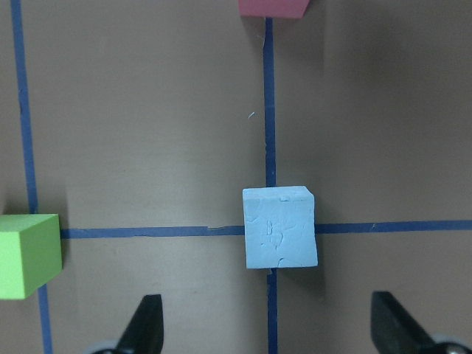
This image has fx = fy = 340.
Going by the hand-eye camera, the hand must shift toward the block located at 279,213 up.
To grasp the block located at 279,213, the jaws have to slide right.
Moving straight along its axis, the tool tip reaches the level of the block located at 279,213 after 11.6 centimeters.
